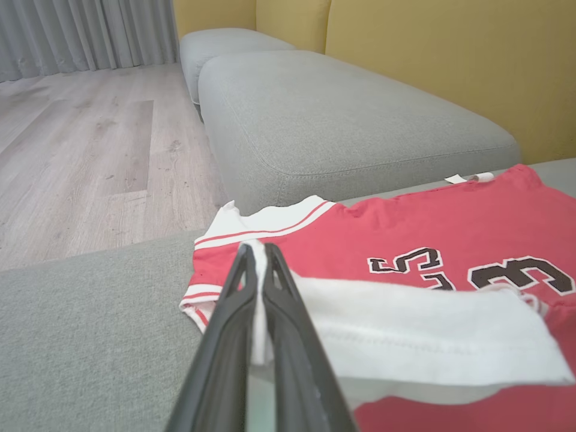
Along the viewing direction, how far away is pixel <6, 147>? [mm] Around 1310 millimetres.
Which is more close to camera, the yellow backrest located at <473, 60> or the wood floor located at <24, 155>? The yellow backrest.
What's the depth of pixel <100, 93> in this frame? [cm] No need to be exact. Pixel <100, 93> sits about 208 centimetres away.
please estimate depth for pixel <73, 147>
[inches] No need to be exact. About 51 inches.
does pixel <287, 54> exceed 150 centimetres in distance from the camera No
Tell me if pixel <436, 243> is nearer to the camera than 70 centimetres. Yes
